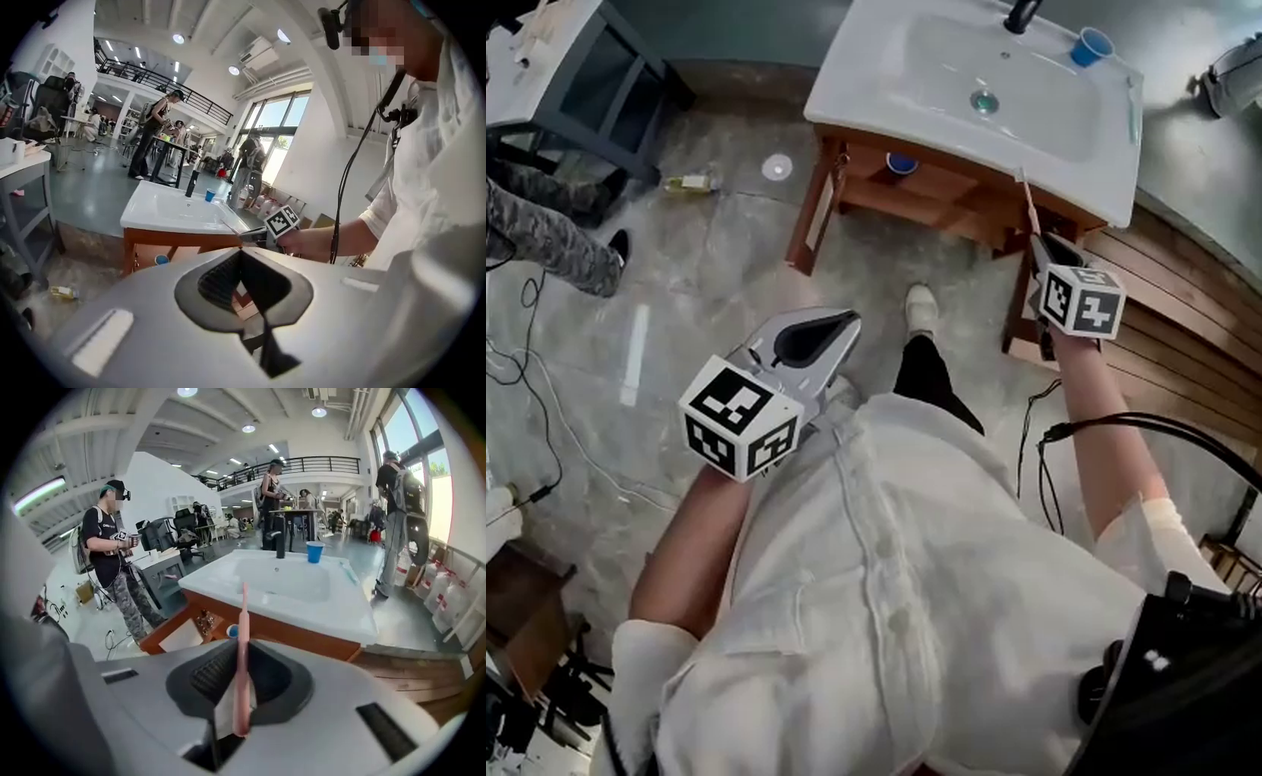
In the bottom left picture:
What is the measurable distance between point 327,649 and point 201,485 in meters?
5.493

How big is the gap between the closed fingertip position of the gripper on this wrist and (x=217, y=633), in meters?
0.564

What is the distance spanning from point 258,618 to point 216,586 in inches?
6.67

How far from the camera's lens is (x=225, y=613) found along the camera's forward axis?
33.5 cm

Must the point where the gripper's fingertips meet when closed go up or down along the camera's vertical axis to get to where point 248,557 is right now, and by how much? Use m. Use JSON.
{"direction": "up", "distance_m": 0.179}

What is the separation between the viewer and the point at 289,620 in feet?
0.728

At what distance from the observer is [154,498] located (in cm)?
228.6

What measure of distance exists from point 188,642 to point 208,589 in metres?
0.317

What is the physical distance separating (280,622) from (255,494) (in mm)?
2109

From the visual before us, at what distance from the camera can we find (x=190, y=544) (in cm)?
214.5

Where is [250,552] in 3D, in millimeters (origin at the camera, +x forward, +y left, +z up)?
(622, -31, 162)

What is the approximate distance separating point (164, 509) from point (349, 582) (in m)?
4.215

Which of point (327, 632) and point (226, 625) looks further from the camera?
point (226, 625)

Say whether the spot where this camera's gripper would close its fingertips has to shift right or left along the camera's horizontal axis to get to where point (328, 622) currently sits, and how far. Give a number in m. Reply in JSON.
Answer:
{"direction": "right", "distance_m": 0.170}

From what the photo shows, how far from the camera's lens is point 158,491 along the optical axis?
230.4 cm

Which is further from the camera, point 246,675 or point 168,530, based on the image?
point 168,530

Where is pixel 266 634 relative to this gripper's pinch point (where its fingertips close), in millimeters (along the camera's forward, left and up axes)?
(169, -62, -83)

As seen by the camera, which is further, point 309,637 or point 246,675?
point 309,637

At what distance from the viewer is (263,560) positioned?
20.76 inches

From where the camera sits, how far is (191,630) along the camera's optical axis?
0.467 meters

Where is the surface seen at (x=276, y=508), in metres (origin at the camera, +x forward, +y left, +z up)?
(1.486, -0.475, 1.093)

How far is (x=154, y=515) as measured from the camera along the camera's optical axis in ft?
7.985

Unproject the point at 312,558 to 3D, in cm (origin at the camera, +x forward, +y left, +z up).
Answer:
(42.1, -27.6, 9.4)

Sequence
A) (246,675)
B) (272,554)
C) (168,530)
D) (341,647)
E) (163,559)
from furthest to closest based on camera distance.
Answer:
(168,530) > (163,559) > (272,554) > (341,647) > (246,675)

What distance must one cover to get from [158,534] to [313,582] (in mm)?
2701

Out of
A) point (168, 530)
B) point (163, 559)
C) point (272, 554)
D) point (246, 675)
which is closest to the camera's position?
point (246, 675)

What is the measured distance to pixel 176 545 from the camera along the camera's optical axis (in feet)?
7.138
